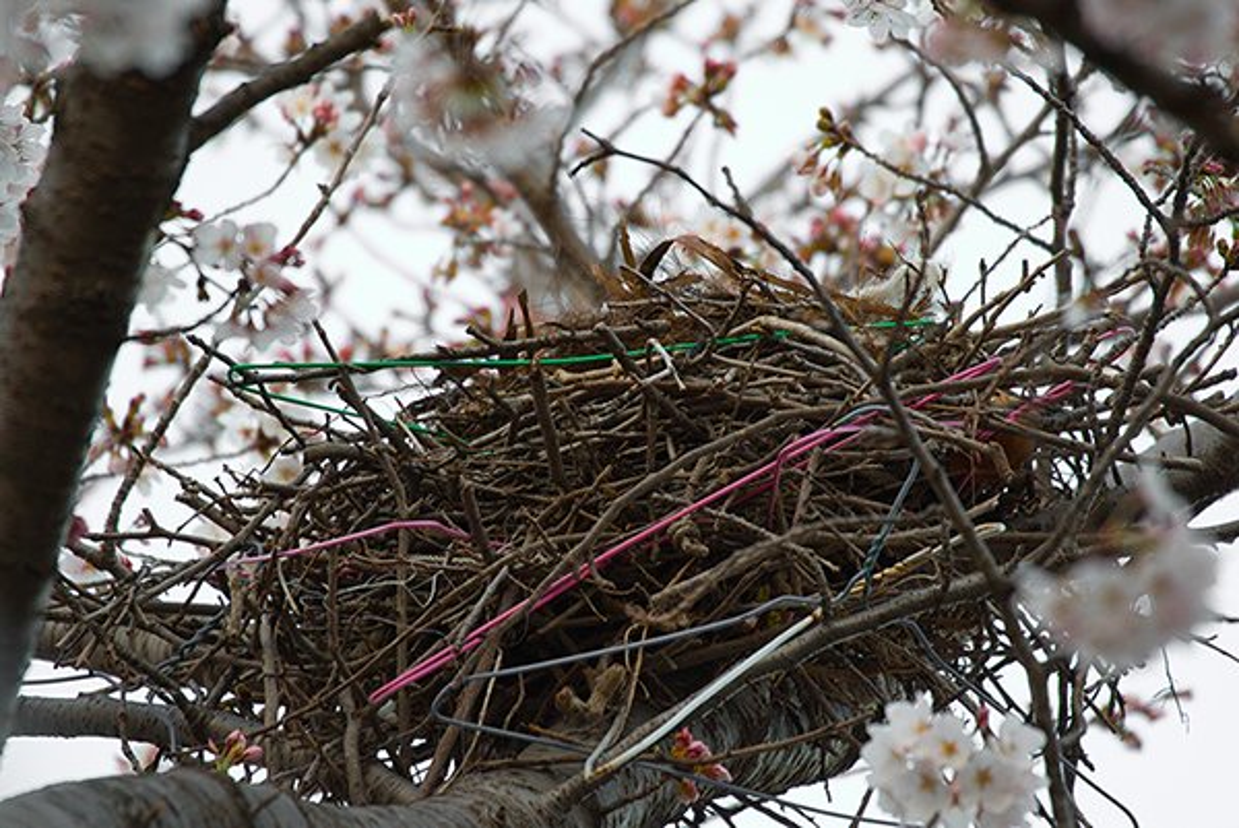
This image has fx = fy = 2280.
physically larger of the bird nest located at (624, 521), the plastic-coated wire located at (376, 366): the bird nest
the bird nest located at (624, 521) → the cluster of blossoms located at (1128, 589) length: 0.34 meters
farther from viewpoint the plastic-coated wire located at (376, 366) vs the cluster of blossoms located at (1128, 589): the plastic-coated wire
